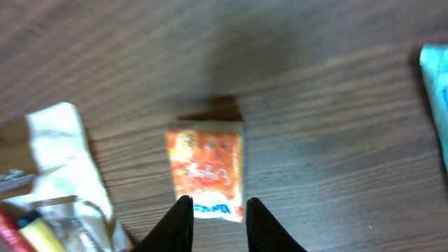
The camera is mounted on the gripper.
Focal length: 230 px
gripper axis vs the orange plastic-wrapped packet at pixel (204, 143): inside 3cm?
Yes.
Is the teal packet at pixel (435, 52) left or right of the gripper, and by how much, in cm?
Right by 12.0cm.
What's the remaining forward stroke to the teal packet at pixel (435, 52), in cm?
Approximately 6.2cm.
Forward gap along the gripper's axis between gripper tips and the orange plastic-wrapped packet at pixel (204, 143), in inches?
Approximately 2.4in.
